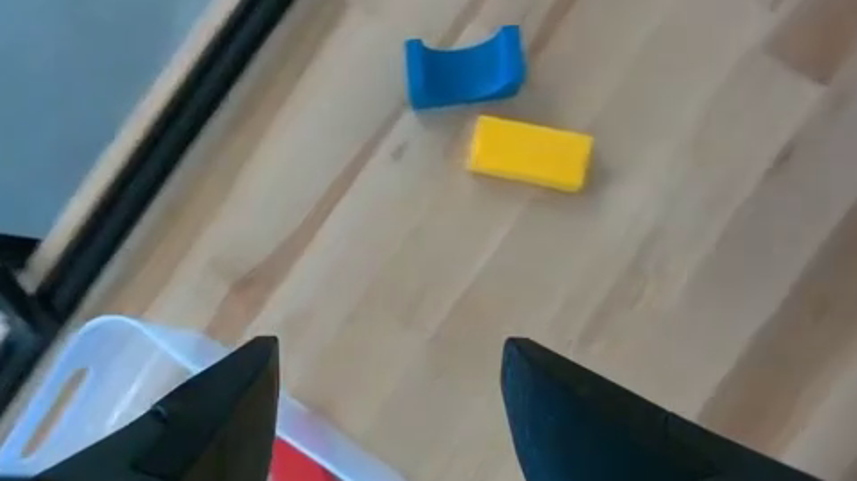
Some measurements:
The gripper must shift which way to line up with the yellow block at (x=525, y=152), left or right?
right
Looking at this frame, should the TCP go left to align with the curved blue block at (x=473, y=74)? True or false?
false
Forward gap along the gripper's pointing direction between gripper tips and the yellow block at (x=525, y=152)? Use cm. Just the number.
21.9
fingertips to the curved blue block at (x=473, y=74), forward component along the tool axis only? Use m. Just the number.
0.246
